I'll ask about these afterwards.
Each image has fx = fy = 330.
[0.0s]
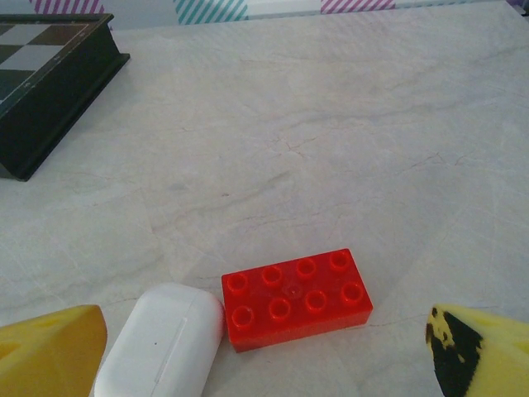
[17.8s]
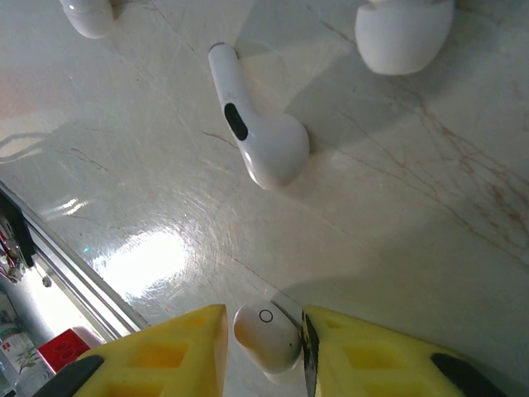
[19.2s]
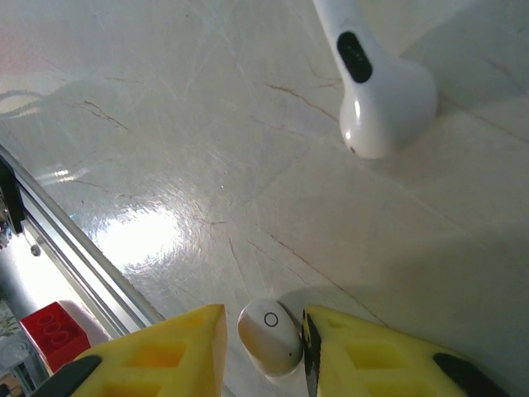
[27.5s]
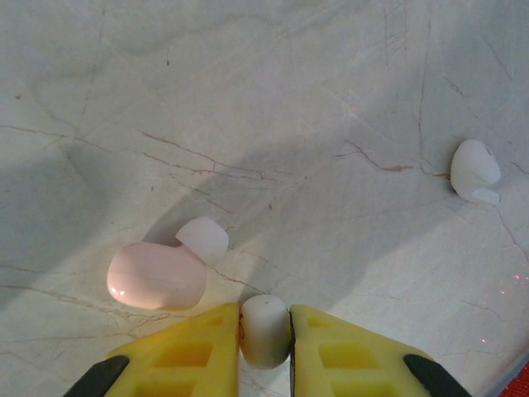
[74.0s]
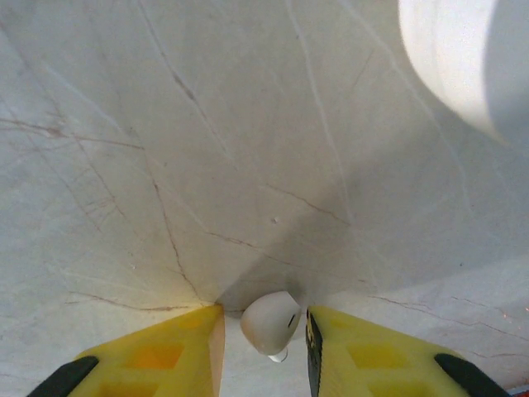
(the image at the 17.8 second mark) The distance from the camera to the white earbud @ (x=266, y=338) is 8.9 cm.
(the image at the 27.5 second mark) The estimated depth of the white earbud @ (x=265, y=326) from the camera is 8.2 cm.
